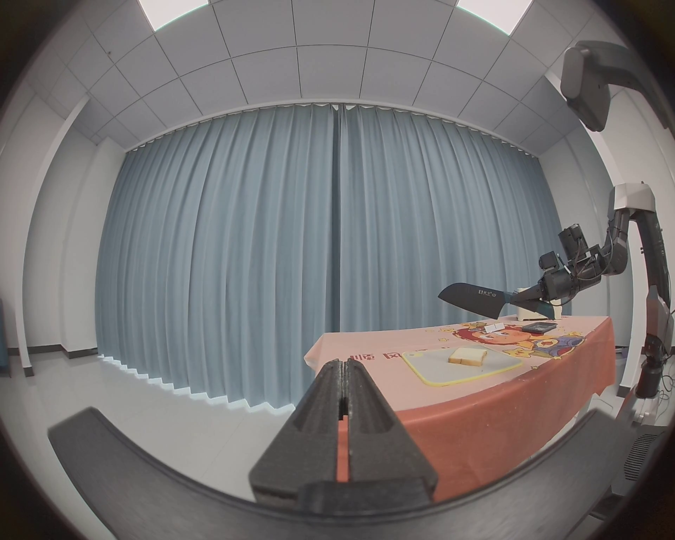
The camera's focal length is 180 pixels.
Is the spot at pixel column 295, row 127 less than 0.9 m out from the lens? Return a boolean.
False
Less than 2.2 m between the lens and the spot at pixel column 471, row 251? Return a boolean.
True
Can you tell if the spot at pixel column 463, row 210 is more than 0.65 m away from the camera? Return a boolean.
True
Is the distance from the camera to the spot at pixel column 371, row 307 smaller than the distance from the camera to the spot at pixel column 282, row 112? Return a boolean.
True
How far would I have to move to get from the spot at pixel column 341, row 173 to the spot at pixel column 471, row 251 in a straight line (m)?
Best guess: 1.31 m.
Estimate the camera's range to the spot at pixel column 341, row 173. In m, please.
Roughly 1.39 m.
